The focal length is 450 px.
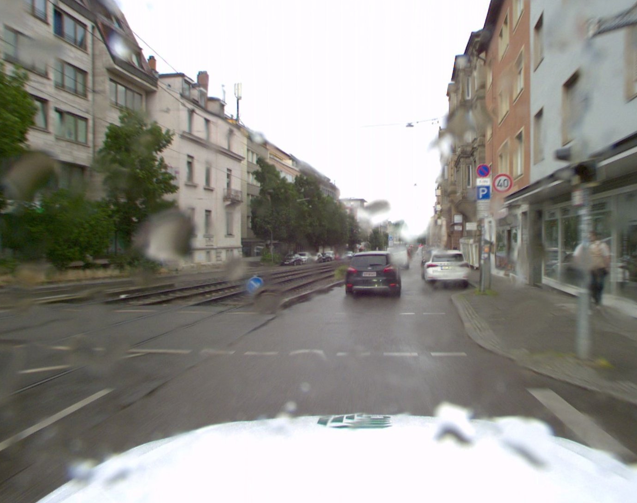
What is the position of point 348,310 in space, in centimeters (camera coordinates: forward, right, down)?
(1133, 79, 148)

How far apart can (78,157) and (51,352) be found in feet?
88.7

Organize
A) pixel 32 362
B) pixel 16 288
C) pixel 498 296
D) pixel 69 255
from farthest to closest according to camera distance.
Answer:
1. pixel 69 255
2. pixel 16 288
3. pixel 498 296
4. pixel 32 362

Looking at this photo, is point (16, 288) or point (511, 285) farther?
point (16, 288)

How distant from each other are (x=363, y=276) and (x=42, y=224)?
61.4ft

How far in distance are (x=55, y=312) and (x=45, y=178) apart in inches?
830

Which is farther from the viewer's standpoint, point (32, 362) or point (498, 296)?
point (498, 296)

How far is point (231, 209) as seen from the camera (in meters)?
45.3

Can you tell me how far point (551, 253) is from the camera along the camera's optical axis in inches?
541

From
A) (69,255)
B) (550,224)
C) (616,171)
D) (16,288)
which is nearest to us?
(616,171)

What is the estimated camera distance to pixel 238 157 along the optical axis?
46.4 m

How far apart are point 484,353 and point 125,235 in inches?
1083

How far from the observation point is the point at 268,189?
177 feet

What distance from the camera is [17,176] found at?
1887 centimetres

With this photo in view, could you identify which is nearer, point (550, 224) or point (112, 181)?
point (550, 224)

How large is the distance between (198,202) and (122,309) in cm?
2730

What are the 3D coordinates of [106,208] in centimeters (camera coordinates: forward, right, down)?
(2829, -1283, -259)

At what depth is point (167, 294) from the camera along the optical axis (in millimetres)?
17915

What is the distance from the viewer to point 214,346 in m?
7.63

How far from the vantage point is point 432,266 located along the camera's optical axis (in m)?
17.0

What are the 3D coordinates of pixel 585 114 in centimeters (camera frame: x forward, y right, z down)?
(541, 339, -172)

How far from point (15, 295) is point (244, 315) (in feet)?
47.0

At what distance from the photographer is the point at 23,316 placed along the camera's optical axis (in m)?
11.6
